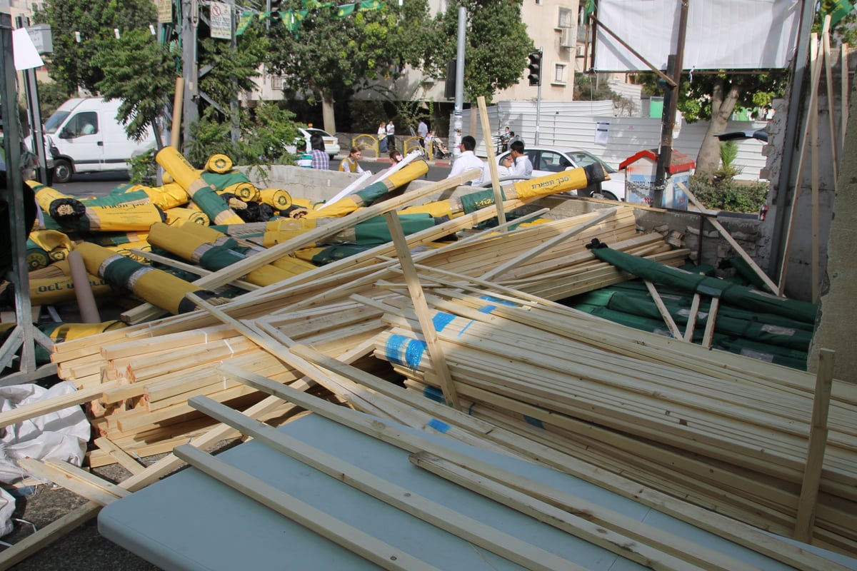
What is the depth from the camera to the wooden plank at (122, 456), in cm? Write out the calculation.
Opposite edges: (97, 437), (141, 472)
Real size across the view ≈ 35.7 cm
Size in pixels = √((141 - 97)² + (472 - 437)²) = 56 px
Focal length ≈ 650 px
Distance from the camera = focal length · real size / size in pixels = 650 · 35.7 / 56 = 414.4 cm
